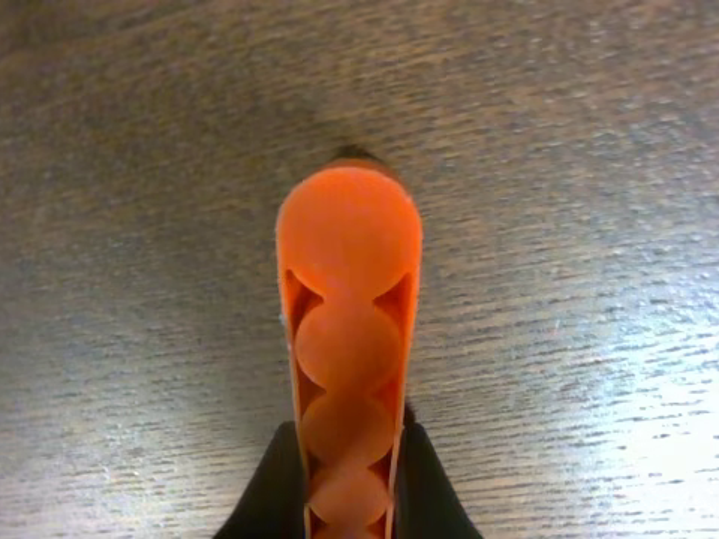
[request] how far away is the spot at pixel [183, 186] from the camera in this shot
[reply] 8.6 centimetres
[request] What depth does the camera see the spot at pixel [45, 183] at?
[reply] 8.9 centimetres
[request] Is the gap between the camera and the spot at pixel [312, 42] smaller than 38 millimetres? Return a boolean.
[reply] false
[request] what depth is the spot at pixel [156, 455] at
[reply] 10.7 centimetres
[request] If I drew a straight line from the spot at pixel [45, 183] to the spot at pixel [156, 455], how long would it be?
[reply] 6.2 centimetres
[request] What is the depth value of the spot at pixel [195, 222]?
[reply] 8.8 centimetres
